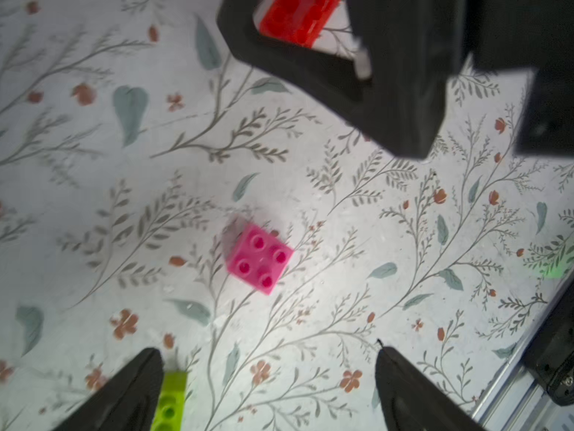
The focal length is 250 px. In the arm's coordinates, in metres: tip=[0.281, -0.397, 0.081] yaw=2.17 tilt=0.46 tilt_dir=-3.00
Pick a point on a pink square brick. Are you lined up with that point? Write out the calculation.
Pink square brick: at (260, 258)
Spot straight below the gripper: (252, 295)
Error right in the picture ~ 0.003 m
Error up in the picture ~ 0.026 m
Picture right, in the arm's axes = (cos(yaw), sin(yaw)) = (cos(2.17), sin(2.17)) = (-0.564, 0.826)
Picture up, in the arm's axes = (-sin(yaw), cos(yaw)) = (-0.826, -0.564)
Move = error right * picture right + error up * picture up = 0.003 * (-0.564, 0.826) + 0.026 * (-0.826, -0.564) = (-0.023, -0.012) m
New position = tip + move = (0.281, -0.397) + (-0.023, -0.012) = (0.258, -0.409) m
Length of the move = sqrt((-0.023)**2 + (-0.012)**2) = 0.026 m
Lined up (within 0.02 m)? 0.026 >= 0.02, so no
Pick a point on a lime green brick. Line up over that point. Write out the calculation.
Lime green brick: at (167, 407)
Spot straight below the gripper: (252, 295)
Error right in the picture ~ -0.051 m
Error up in the picture ~ -0.051 m
Picture right, in the arm's axes = (cos(yaw), sin(yaw)) = (cos(2.17), sin(2.17)) = (-0.564, 0.826)
Picture up, in the arm's axes = (-sin(yaw), cos(yaw)) = (-0.826, -0.564)
Move = error right * picture right + error up * picture up = -0.051 * (-0.564, 0.826) + (-0.051) * (-0.826, -0.564) = (0.071, -0.013) m
New position = tip + move = (0.281, -0.397) + (0.071, -0.013) = (0.352, -0.410) m
Length of the move = sqrt(0.071**2 + (-0.013)**2) = 0.072 m
Lined up to begin with (within 0.02 m)? 0.072 >= 0.02, so no
